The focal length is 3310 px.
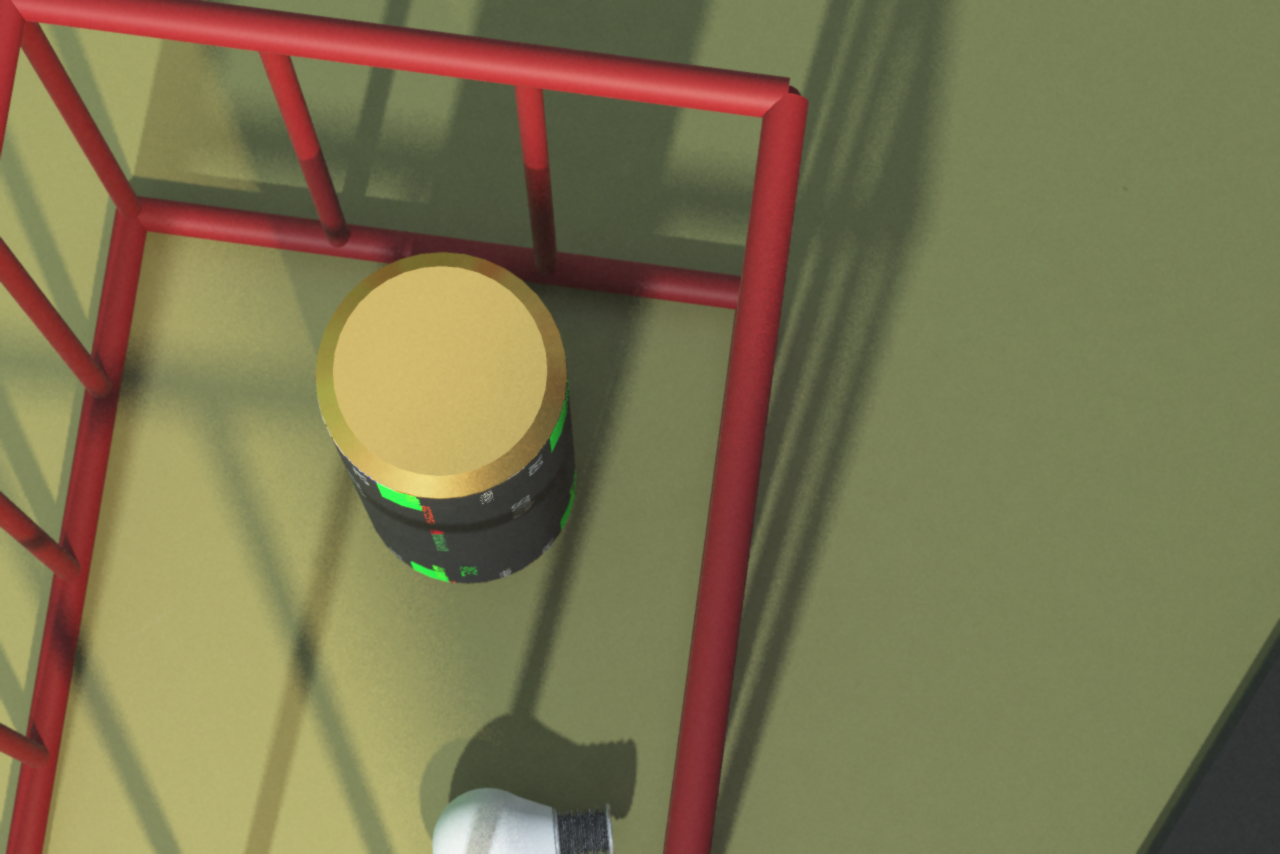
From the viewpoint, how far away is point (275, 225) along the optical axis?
82.8 cm

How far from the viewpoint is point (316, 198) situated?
782 millimetres

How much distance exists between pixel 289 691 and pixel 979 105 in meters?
0.229

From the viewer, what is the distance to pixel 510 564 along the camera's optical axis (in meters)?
0.802

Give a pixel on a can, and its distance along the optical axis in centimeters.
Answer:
[451,414], 69.3 centimeters

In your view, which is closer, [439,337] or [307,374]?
[439,337]

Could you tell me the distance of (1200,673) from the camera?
2.684 ft

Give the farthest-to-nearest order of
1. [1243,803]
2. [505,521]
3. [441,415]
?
[1243,803] → [505,521] → [441,415]

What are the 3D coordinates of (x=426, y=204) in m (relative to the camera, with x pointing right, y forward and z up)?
(-0.054, 0.840, 0.056)

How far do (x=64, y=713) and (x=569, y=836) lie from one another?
12.8 centimetres

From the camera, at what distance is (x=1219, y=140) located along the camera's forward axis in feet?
2.769

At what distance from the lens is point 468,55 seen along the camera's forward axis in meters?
0.659

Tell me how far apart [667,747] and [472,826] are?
0.057m

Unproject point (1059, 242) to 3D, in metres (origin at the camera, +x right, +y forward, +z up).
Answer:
(0.106, 0.839, 0.047)

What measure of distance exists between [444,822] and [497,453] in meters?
0.134

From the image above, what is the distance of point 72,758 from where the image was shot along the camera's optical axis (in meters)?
0.813

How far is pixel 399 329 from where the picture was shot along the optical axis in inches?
27.43

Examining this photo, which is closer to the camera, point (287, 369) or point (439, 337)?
point (439, 337)
